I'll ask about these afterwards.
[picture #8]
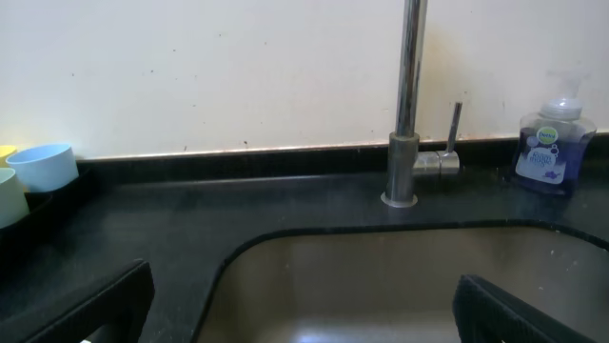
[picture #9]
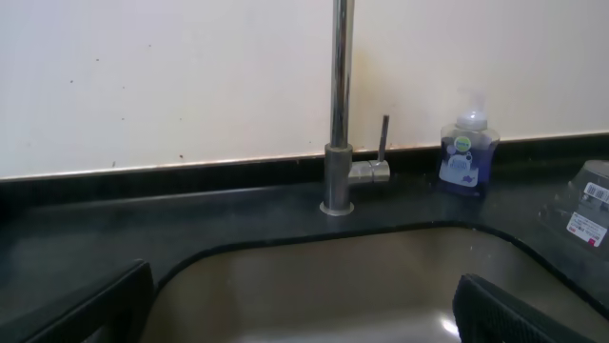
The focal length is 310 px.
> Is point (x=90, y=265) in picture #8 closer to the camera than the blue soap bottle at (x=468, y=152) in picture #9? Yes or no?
Yes
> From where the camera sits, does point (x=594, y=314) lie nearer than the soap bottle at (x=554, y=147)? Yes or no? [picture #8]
Yes
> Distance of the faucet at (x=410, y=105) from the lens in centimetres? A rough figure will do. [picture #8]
37
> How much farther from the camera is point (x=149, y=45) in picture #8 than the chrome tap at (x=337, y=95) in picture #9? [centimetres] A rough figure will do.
6
